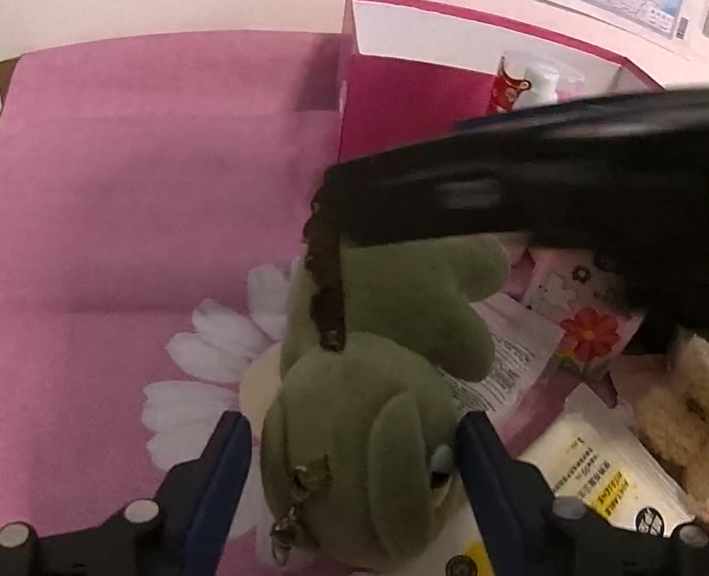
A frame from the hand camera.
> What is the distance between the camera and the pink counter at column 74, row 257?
21.8 centimeters
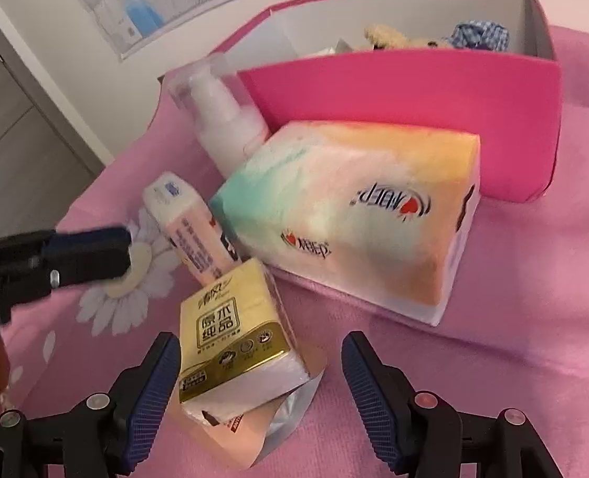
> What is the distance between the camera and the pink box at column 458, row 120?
14.0 centimeters
